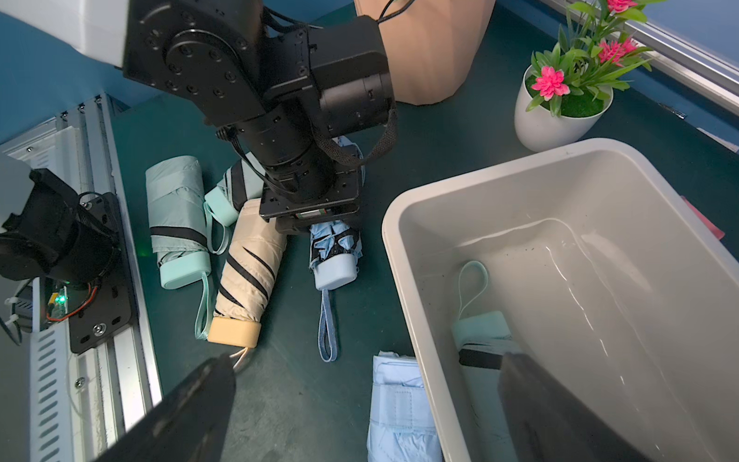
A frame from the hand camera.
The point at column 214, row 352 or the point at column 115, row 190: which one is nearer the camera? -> the point at column 214, row 352
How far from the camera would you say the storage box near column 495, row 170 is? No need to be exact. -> around 264mm
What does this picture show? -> A black robot arm hangs over a dark green table holding several folded umbrellas, a pale grey plastic bin with one umbrella inside, and a white pot of pink flowers.
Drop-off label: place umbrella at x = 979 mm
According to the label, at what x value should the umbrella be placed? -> The umbrella should be placed at x = 979 mm.
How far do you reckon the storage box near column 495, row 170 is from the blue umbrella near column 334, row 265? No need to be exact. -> around 184mm
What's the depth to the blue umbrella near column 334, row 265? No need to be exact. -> around 344mm
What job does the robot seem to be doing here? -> It seems to be moving folded umbrellas between the table and the plastic bin.
